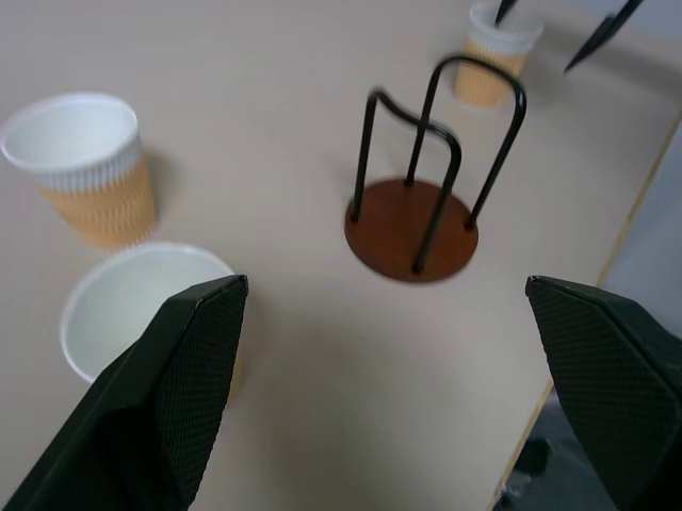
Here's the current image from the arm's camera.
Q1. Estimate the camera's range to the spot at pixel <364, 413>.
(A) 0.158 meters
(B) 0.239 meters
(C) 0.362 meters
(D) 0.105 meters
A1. (B) 0.239 meters

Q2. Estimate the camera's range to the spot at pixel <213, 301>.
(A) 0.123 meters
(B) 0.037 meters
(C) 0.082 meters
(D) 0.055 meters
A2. (C) 0.082 meters

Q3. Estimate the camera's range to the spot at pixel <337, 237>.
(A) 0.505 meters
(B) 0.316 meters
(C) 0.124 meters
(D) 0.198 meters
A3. (B) 0.316 meters

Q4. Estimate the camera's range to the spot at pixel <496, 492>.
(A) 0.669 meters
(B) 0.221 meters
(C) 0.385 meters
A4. (B) 0.221 meters

